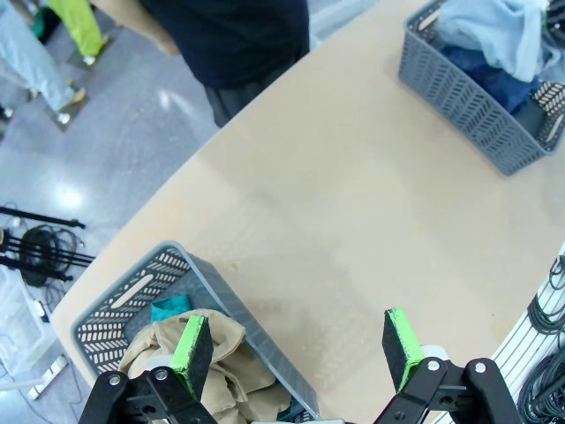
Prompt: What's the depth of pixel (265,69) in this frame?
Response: 651 millimeters.

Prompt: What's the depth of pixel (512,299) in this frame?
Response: 415 millimeters.

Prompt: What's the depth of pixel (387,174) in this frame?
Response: 483 millimeters.

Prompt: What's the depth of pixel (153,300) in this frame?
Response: 476 millimeters.

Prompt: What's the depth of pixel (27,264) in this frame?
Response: 1149 millimeters.

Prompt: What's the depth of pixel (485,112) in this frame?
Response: 390 millimeters.

